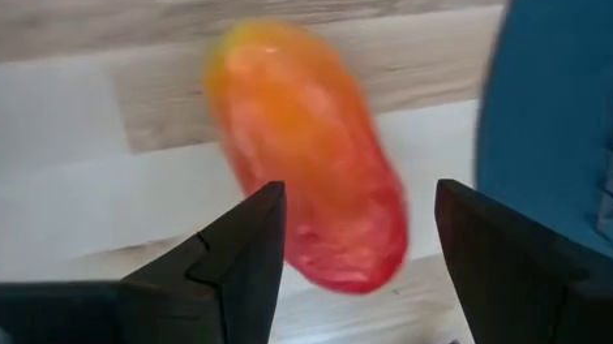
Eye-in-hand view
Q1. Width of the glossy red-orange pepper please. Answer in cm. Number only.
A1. 5.2

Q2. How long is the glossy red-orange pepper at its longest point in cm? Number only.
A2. 10.8

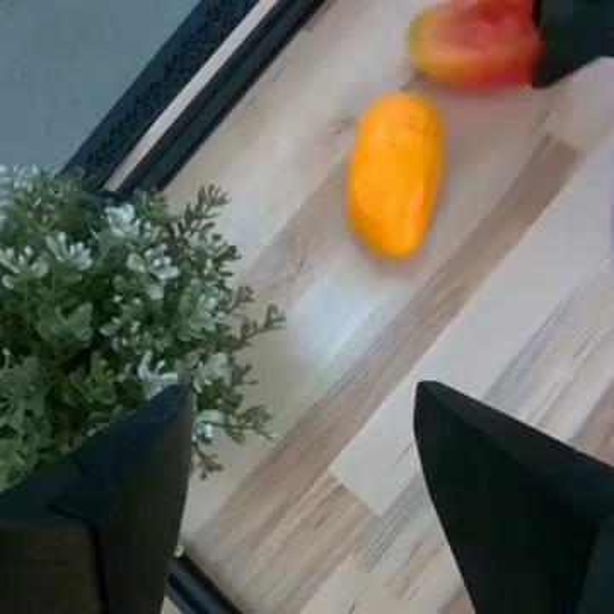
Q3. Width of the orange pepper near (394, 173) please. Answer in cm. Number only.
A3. 5.6

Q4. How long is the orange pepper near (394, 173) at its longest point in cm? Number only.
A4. 10.6

